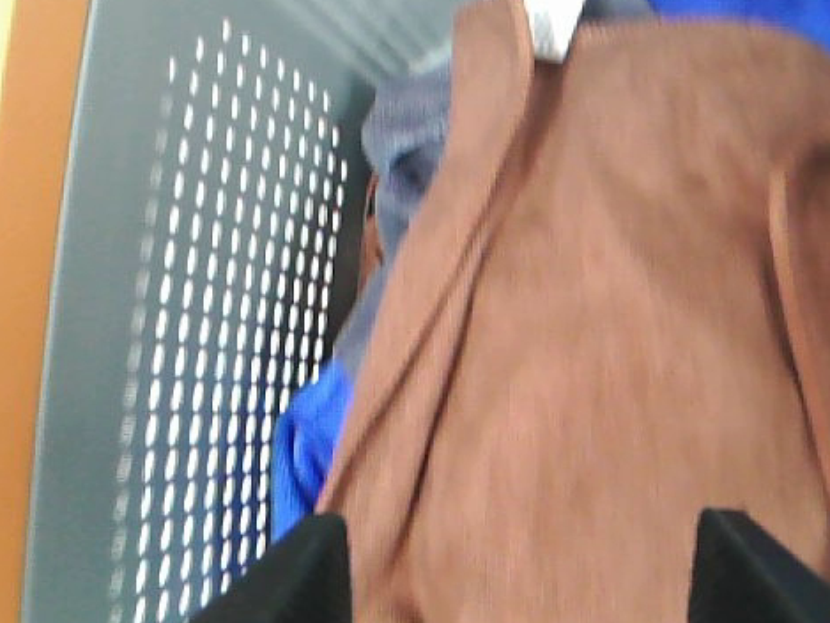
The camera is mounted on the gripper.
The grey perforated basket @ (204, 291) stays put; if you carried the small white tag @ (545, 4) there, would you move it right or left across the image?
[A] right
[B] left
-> B
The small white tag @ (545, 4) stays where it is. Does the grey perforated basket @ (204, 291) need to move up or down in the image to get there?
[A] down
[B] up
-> B
